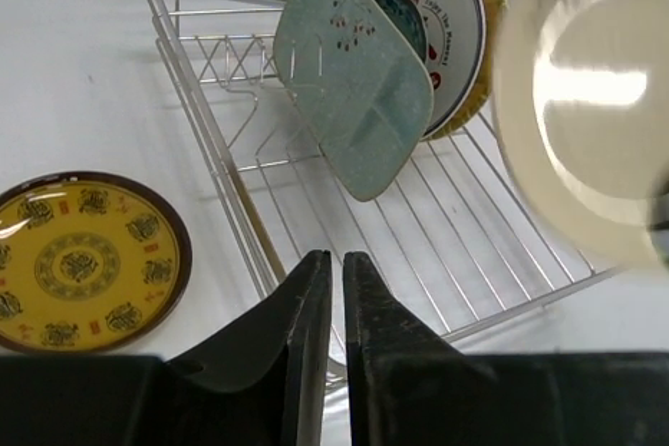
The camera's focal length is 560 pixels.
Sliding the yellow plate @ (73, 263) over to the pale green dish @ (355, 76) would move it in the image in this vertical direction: up.
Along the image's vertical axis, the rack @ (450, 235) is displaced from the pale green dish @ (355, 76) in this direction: down.
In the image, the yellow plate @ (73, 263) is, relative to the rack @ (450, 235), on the left.
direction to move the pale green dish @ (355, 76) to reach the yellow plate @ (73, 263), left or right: left
